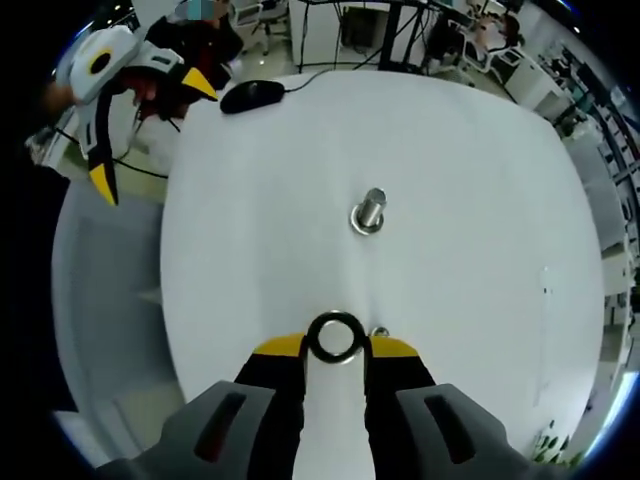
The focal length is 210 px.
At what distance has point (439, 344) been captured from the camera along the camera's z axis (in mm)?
200

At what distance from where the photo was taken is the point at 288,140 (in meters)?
0.260

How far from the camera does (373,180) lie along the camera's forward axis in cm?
24.7

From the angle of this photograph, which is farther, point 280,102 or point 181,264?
point 280,102

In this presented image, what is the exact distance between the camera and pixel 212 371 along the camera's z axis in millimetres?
190

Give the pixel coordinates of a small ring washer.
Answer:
[337, 337]

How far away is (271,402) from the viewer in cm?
4.8

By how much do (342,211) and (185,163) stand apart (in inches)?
9.83

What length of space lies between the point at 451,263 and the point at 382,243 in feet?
0.299

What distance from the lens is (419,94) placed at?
0.295 m

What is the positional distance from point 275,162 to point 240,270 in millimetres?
140

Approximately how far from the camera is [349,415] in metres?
0.181

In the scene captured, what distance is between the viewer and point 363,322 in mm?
208

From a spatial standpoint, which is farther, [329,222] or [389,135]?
[389,135]

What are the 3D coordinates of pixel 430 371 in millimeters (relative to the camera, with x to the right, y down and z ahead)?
(119, 147, 192)

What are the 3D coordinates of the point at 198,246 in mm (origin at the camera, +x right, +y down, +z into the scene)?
(-157, 3, 225)

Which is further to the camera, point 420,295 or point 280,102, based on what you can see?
point 280,102

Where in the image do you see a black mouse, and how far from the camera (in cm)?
(255,95), 26.0 cm

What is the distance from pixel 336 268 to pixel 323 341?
3.07 inches
